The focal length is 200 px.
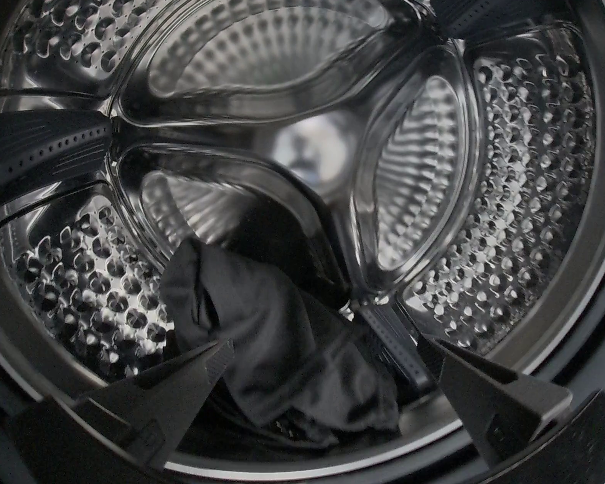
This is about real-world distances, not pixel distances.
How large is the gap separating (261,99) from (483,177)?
0.980 ft

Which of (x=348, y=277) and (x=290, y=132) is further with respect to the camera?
(x=348, y=277)

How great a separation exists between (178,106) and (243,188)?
0.12 m

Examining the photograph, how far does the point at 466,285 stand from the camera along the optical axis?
0.691 feet

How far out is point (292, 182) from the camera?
0.20 metres

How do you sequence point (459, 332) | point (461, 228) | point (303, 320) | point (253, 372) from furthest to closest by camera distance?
point (461, 228) > point (459, 332) > point (303, 320) > point (253, 372)

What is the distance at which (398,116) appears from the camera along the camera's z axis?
0.604ft

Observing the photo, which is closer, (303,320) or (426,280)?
(303,320)

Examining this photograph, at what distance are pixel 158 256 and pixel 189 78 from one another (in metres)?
0.21

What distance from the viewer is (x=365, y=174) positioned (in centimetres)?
20.3

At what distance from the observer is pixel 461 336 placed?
18.2 centimetres

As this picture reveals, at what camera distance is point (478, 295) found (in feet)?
0.61

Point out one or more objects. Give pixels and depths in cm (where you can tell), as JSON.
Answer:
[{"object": "dark cloth", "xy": [276, 328], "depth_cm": 13.8}, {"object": "shiny drum", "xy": [542, 176]}]

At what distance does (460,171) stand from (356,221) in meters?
0.19

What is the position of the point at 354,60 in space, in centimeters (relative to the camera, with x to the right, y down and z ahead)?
(4.9, -18.3, 15.2)

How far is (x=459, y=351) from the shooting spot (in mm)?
63

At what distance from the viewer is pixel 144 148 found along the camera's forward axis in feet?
0.60

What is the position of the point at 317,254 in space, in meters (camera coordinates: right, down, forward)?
(0.020, 0.016, 0.255)
